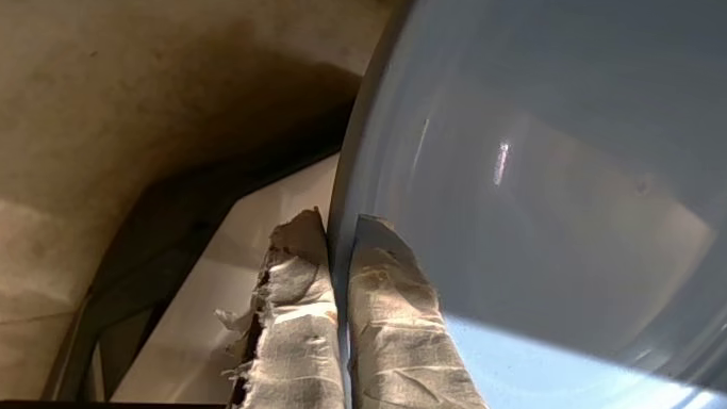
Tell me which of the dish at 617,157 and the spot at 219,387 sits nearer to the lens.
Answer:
The dish at 617,157.
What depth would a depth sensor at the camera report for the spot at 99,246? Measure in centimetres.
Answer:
68.9 cm.
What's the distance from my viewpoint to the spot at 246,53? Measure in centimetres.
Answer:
69.8 cm.
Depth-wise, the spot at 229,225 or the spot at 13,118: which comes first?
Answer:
The spot at 229,225.
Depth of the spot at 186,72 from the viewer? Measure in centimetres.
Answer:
67.4 cm.
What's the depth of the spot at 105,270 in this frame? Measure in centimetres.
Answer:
55.6 cm.
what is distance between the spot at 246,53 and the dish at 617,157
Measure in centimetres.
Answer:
55.0 cm.
